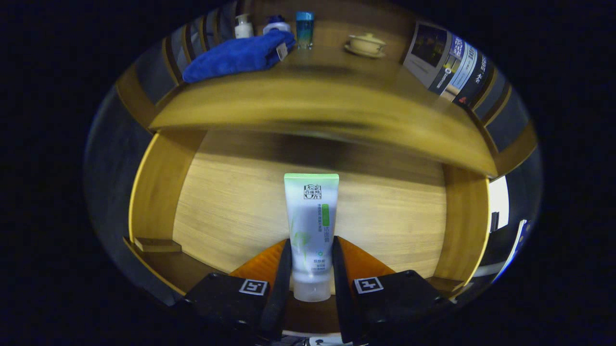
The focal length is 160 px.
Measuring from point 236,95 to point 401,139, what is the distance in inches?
7.12

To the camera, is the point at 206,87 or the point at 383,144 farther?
the point at 206,87

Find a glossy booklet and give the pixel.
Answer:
(445, 60)

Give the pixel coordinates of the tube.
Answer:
(311, 226)

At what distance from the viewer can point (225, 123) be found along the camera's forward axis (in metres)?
0.124

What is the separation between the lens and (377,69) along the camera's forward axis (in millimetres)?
183

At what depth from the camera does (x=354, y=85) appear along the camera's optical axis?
15.0cm

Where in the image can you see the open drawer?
(231, 202)

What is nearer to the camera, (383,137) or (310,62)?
(383,137)

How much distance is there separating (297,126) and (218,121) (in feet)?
0.264

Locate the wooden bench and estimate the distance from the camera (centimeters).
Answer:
(332, 103), 13.2 centimeters

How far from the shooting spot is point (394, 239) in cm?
19.7

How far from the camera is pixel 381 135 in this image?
0.386 ft

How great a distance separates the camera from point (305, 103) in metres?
0.132

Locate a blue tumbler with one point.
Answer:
[304,29]

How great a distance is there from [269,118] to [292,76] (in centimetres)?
9.5

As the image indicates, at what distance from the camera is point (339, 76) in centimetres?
15.9

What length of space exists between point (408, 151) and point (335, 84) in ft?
0.383

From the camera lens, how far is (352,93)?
0.141 meters

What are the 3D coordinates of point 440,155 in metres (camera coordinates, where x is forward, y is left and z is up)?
(0.113, -0.124, 0.027)

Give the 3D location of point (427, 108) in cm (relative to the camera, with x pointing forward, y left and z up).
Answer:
(14.1, -15.0, 10.6)

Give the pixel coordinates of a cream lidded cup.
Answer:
[366,44]

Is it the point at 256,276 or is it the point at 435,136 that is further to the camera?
the point at 435,136
